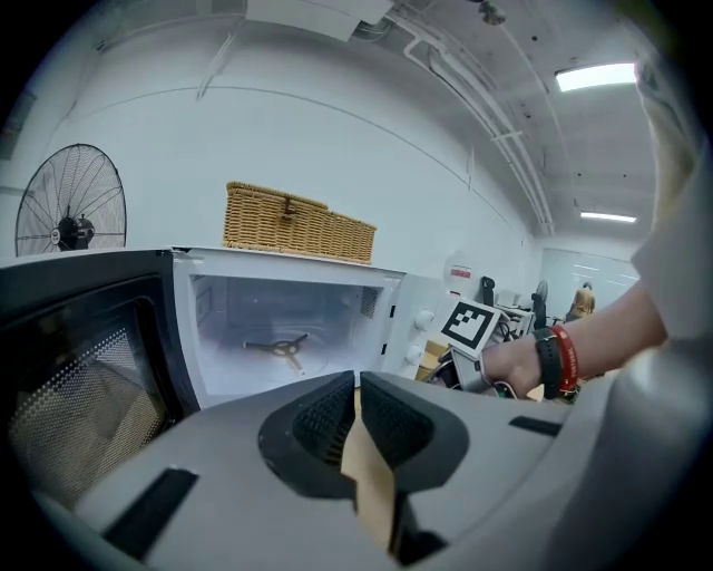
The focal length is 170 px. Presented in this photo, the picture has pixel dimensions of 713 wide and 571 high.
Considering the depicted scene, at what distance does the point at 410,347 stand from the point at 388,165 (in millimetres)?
1449

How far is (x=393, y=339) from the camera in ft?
1.04

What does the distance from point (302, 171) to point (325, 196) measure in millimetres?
232

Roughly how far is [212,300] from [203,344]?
0.415 ft

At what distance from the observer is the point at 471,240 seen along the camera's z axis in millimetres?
1843

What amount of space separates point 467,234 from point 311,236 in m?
2.15

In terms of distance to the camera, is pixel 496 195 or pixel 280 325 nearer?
pixel 280 325

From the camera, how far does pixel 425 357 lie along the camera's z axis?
495 millimetres

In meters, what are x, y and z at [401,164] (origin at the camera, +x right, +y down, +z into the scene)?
(0.393, -1.082, 1.252)

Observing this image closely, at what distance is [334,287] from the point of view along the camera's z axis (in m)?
0.46

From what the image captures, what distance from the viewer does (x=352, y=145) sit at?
3.441 feet

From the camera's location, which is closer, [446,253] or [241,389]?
[241,389]

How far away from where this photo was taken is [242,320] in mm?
408

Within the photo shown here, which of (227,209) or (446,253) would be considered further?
(446,253)

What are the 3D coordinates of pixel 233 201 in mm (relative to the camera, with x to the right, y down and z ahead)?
(-186, -132, 205)

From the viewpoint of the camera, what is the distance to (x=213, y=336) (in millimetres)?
277

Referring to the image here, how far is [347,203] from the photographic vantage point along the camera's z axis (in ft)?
3.68

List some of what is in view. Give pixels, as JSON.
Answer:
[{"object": "microwave door", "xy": [77, 378]}, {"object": "roller ring", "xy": [279, 348]}]
